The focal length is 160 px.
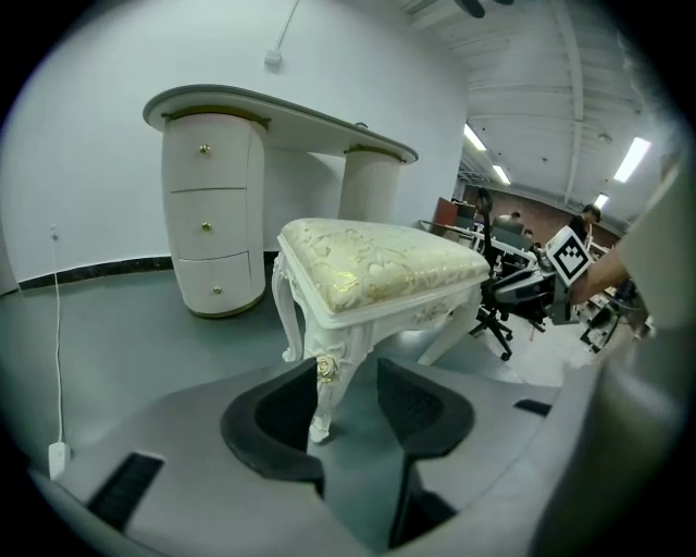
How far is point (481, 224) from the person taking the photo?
296.4 centimetres

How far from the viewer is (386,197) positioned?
0.794 meters

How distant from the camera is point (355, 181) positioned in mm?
759

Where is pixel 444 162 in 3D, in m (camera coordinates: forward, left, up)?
(1.453, -1.073, 1.296)

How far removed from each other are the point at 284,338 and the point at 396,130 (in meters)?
1.660

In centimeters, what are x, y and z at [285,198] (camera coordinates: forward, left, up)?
(96.8, 40.7, 52.1)

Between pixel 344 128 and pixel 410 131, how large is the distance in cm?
108.1

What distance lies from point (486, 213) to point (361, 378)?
53.33 inches

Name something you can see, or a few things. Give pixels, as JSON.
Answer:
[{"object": "ornate dressing table", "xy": [219, 162]}, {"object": "bare white wall", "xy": [109, 66]}, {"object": "white curved-top table", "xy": [272, 109]}]

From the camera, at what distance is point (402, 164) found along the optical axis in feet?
2.587

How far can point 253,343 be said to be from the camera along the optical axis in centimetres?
45.2

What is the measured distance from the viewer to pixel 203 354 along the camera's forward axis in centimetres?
36.0

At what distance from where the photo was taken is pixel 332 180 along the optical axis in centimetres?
104.4

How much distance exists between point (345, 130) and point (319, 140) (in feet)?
0.615

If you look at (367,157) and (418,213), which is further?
(418,213)

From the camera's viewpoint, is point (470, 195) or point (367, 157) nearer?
point (367, 157)

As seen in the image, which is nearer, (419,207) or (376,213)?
(376,213)

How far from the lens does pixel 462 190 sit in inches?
179.76
